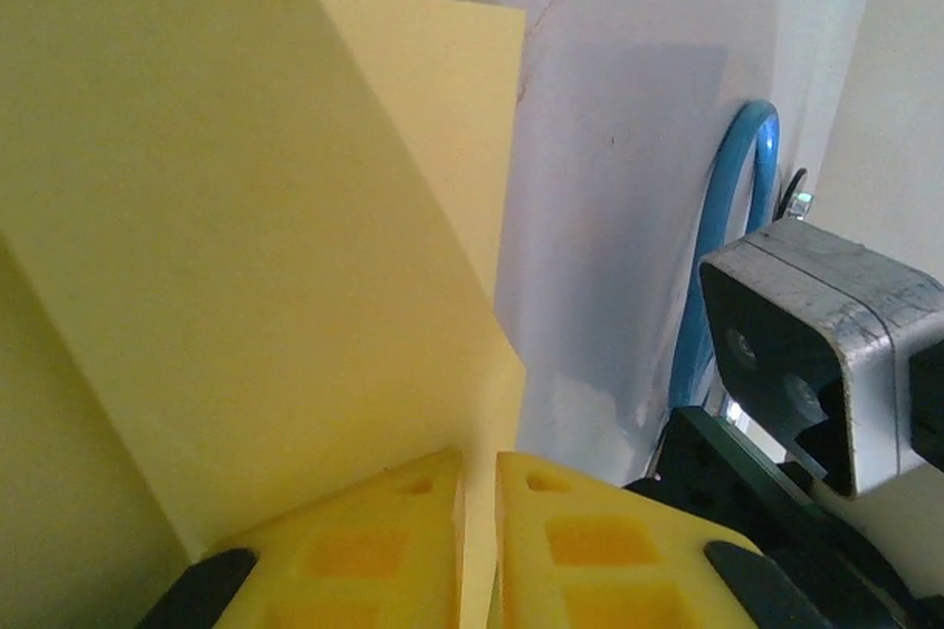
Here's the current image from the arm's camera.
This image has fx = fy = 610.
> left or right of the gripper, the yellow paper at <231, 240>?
left
